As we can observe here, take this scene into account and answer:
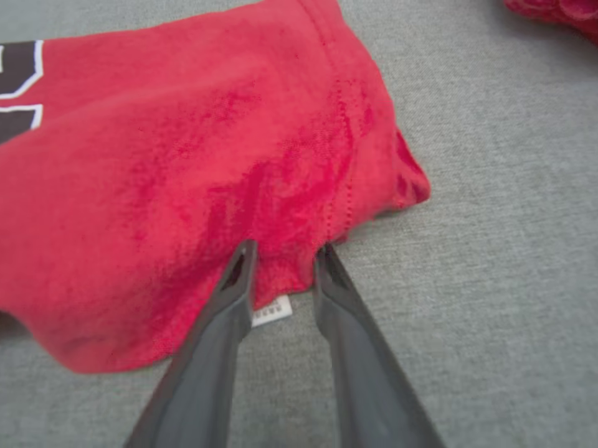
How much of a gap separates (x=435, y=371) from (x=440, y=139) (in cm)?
8.5

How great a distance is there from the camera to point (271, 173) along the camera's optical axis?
0.10 metres

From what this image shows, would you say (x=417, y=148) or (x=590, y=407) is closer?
(x=590, y=407)

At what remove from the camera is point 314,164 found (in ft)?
0.35

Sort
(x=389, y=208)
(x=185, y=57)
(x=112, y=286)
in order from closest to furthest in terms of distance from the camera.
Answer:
(x=112, y=286), (x=389, y=208), (x=185, y=57)

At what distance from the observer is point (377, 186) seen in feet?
0.33

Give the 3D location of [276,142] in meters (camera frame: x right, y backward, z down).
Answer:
(-0.008, -0.106, -0.028)

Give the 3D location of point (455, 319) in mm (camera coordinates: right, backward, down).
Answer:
(47, -96, 29)

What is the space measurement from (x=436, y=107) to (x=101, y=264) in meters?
0.14

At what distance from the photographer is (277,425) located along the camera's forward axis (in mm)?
82

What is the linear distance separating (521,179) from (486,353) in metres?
0.07

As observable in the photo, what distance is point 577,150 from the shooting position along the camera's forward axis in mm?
125

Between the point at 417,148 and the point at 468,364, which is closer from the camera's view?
the point at 468,364

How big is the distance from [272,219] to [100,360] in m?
0.07

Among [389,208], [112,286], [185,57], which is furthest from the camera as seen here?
[185,57]

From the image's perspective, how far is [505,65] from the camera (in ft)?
0.49

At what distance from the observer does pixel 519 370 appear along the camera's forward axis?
0.09 metres

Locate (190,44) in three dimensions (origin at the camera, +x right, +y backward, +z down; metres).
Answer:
(-0.049, -0.134, -0.082)

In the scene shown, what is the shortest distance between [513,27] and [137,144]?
0.641 feet

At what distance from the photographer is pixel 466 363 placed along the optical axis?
0.298ft

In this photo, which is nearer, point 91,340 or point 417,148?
point 91,340

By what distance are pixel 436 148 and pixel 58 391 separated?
0.504 ft

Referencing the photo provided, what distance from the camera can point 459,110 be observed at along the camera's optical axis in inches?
5.27
